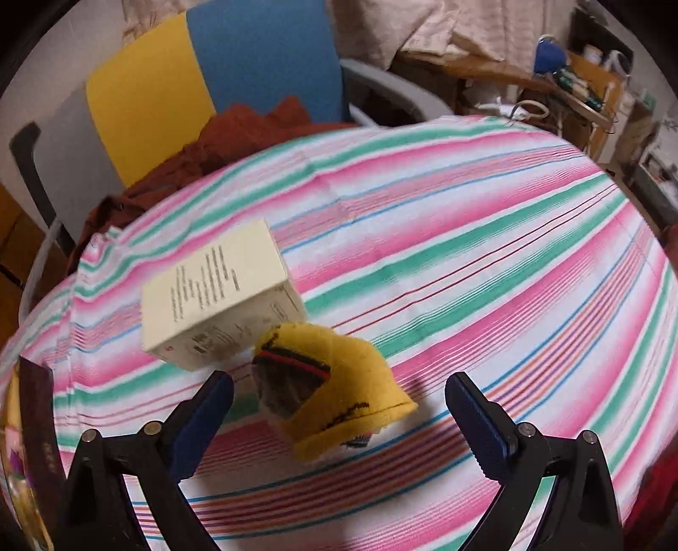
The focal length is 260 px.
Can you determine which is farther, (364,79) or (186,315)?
(364,79)

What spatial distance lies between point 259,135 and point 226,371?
0.259 m

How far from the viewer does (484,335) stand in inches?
5.75

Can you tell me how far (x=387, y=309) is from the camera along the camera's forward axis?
0.537ft

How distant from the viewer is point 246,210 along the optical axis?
0.220 m

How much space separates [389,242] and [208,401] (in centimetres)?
15.6

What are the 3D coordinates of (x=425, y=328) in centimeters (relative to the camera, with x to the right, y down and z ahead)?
(5.4, 1.9, 15.4)

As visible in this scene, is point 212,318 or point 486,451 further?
point 212,318

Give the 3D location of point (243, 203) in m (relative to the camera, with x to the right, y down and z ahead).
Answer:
(-0.089, -0.089, 0.224)

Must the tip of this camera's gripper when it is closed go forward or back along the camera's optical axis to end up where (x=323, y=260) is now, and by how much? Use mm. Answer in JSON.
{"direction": "forward", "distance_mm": 57}

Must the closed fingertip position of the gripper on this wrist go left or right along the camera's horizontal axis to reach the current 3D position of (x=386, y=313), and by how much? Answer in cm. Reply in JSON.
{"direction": "right", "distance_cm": 2.9}

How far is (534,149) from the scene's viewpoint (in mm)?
234

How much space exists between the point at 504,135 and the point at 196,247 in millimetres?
394

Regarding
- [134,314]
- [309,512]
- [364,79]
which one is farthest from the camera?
[364,79]

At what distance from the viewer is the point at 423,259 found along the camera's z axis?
17.6 cm

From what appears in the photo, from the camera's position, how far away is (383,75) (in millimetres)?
430

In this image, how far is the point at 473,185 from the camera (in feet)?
0.676

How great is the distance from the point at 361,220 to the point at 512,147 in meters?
0.244

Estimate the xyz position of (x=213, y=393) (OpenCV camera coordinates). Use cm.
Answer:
(-5.0, 3.9, 9.1)

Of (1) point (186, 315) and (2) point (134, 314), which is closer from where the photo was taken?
(1) point (186, 315)

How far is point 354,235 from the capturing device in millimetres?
192

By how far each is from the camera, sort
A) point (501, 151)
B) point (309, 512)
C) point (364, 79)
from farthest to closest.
point (364, 79) → point (501, 151) → point (309, 512)

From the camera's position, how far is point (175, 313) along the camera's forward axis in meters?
0.124

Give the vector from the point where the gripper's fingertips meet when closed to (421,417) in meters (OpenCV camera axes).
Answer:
(0.045, 0.031, 0.000)

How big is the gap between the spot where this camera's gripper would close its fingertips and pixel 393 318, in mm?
51

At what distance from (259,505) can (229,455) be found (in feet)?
0.119

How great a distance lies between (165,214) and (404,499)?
0.339 meters
